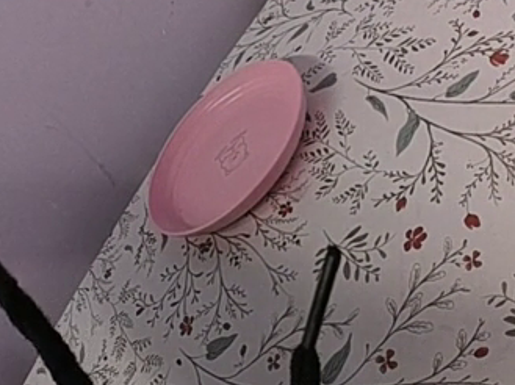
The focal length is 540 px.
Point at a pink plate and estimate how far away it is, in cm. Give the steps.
Position in the image: (232, 146)
Edge pixels: (156, 223), (299, 80)
Size in pixels = √((299 − 156)² + (223 − 80)²) = 202 px
Actual size ≈ 19.1 cm
Distance from the camera = focal length × actual size / size in pixels = 540 × 19.1 / 202 = 51.1 cm
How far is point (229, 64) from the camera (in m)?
0.64
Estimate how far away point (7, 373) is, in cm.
63.0
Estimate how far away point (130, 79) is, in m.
0.66
